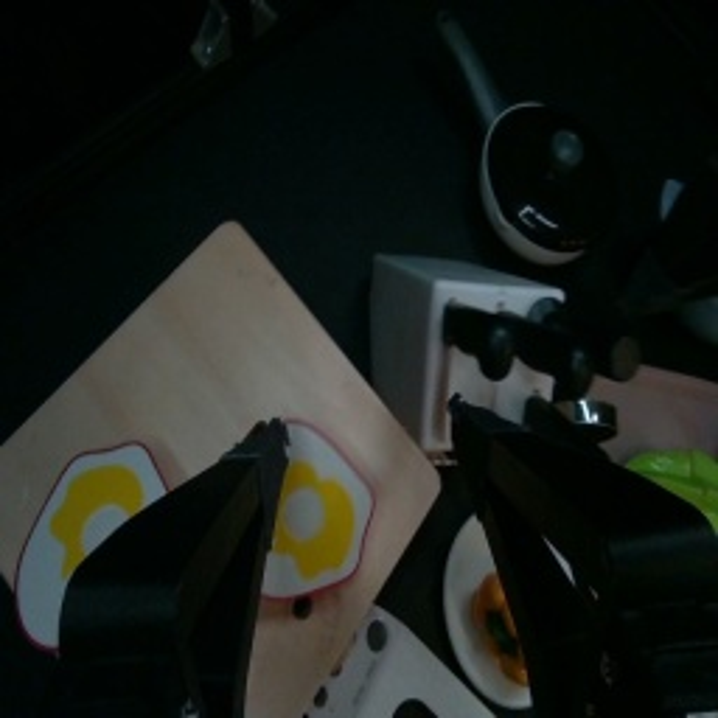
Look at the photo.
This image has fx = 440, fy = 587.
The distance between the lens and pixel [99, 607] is 2.7 inches.
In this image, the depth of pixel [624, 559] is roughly 2.8 inches.
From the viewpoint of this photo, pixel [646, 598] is 2.8 inches away.
